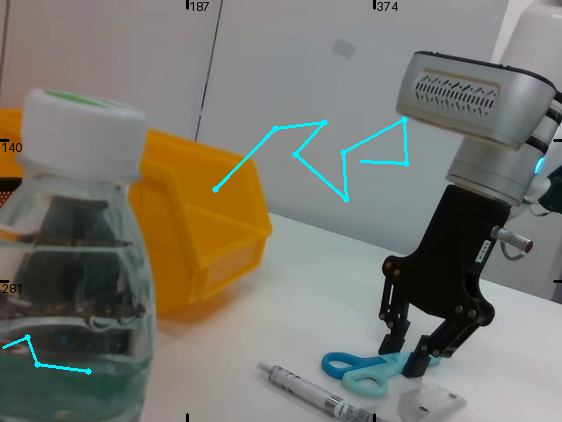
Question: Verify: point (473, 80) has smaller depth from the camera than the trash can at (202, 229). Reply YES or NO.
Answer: YES.

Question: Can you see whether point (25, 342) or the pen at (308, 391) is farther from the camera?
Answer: The pen at (308, 391).

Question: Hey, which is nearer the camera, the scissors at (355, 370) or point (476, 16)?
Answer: The scissors at (355, 370).

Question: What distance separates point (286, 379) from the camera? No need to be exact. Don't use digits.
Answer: Three hundred sixty-one millimetres.

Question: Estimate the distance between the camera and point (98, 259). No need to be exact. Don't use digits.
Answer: One hundred fifty millimetres.

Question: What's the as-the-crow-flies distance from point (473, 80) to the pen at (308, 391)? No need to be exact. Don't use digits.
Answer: Two hundred thirty millimetres.

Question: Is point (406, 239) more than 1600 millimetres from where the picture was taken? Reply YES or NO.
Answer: NO.

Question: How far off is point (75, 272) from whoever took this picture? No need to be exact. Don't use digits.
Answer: One hundred forty-seven millimetres.

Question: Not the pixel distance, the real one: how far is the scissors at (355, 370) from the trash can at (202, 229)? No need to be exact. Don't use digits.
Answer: One hundred ninety-seven millimetres.

